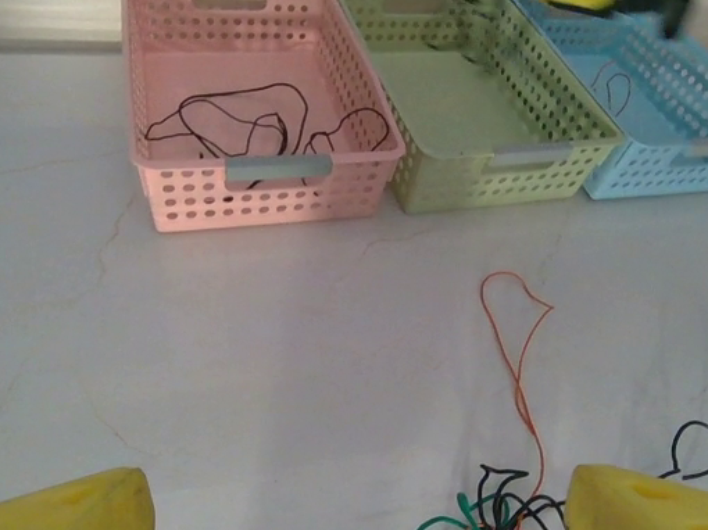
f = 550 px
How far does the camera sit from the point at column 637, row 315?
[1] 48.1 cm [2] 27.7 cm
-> 1
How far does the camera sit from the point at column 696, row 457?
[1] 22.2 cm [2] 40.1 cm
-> 2
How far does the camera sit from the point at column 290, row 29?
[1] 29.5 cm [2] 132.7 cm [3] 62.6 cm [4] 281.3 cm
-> 3
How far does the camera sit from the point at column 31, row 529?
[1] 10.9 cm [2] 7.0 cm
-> 2
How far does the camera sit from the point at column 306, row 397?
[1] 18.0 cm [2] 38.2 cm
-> 2
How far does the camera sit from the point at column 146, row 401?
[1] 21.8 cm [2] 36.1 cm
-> 2
